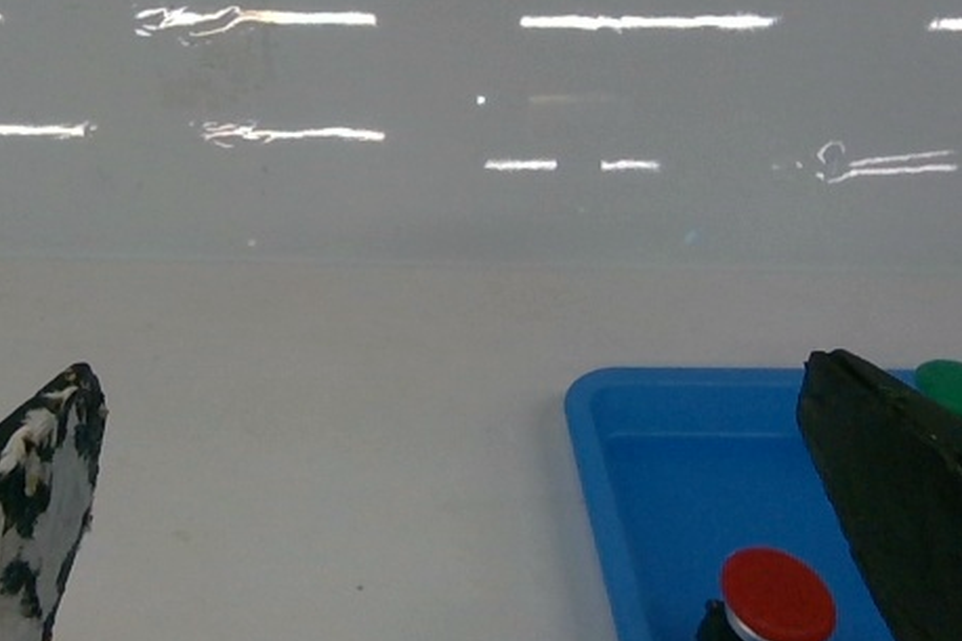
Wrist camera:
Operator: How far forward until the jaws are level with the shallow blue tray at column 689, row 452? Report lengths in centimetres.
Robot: 25.2 centimetres
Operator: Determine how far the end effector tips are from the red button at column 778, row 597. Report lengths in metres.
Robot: 0.268 metres
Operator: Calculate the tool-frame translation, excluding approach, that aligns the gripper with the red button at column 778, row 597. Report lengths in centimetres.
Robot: Right by 13.1 centimetres, then down by 20.4 centimetres
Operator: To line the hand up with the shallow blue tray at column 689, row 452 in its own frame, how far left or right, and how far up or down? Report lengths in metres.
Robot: Right by 0.156 metres, then down by 0.279 metres
